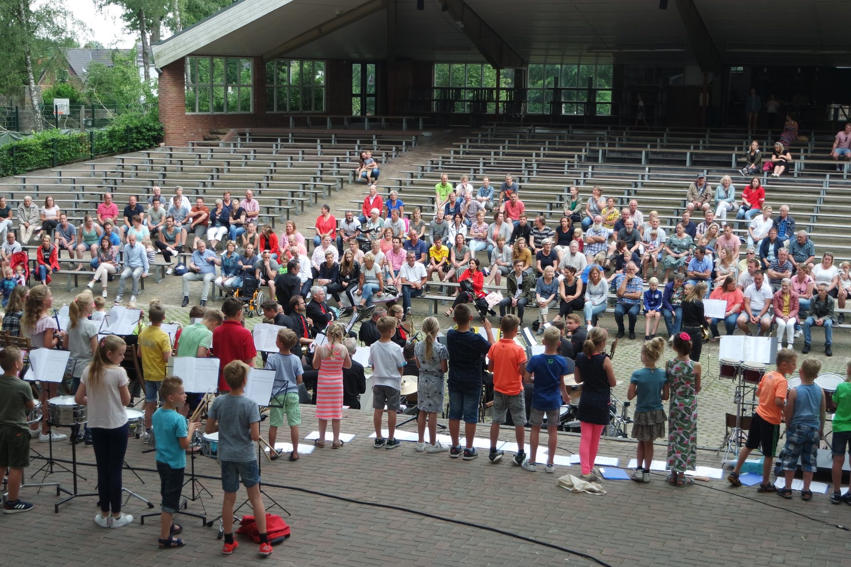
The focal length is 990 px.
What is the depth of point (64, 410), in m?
9.461
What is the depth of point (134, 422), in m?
11.609
